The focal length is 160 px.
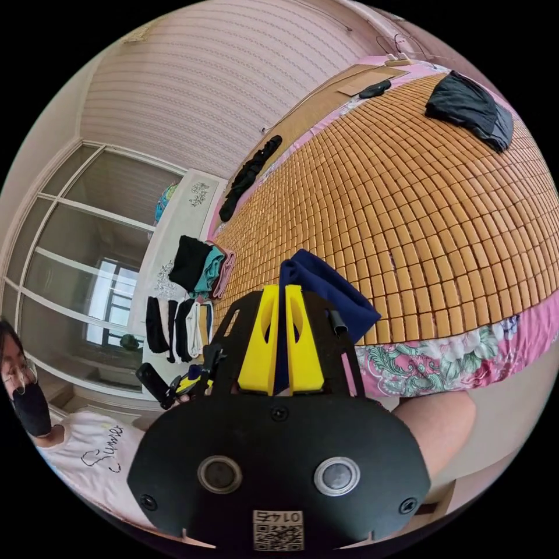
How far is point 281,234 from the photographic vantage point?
1.797 feet

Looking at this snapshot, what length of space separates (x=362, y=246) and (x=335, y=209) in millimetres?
142

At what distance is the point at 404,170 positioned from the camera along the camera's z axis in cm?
24.4

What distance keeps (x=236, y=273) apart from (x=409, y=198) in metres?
0.703

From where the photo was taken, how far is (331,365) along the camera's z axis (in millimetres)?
64

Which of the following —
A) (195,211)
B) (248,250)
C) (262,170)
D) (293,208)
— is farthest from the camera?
(195,211)

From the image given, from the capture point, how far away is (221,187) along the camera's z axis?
5.588 feet

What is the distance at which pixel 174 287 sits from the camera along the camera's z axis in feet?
3.937

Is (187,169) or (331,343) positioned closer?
(331,343)

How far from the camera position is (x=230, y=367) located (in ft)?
0.207

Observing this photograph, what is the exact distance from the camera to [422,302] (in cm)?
19.7

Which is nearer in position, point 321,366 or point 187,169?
point 321,366

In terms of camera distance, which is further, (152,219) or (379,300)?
(152,219)

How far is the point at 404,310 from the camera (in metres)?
0.218

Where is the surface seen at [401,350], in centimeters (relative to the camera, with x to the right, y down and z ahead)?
(19.3, 10.6, 20.5)

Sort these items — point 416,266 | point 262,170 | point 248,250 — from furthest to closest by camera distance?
1. point 262,170
2. point 248,250
3. point 416,266

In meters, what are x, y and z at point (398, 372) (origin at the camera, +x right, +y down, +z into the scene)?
(0.191, 0.142, 0.199)

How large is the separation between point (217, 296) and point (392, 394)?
84.1 centimetres

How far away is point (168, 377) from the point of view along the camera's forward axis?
3.163 ft

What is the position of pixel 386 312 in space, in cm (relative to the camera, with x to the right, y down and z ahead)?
(17.9, 4.8, 23.9)

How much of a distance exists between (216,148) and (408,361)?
224.1cm

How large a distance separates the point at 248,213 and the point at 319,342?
88.5 cm

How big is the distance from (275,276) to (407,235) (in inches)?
14.55
